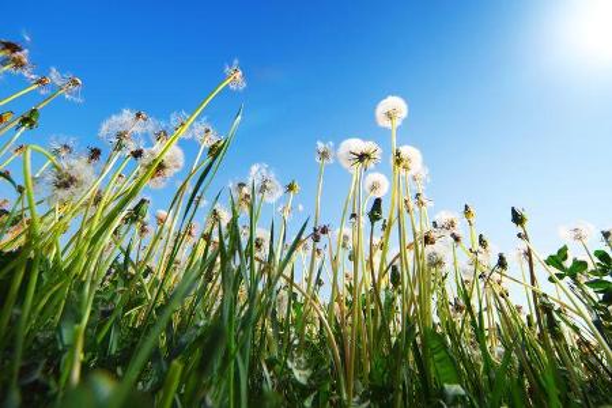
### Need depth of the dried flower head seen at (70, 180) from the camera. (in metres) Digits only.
0.534

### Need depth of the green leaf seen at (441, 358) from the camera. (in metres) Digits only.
0.573

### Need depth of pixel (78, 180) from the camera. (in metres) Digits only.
0.538

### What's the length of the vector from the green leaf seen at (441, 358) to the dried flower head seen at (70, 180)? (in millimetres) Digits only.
373

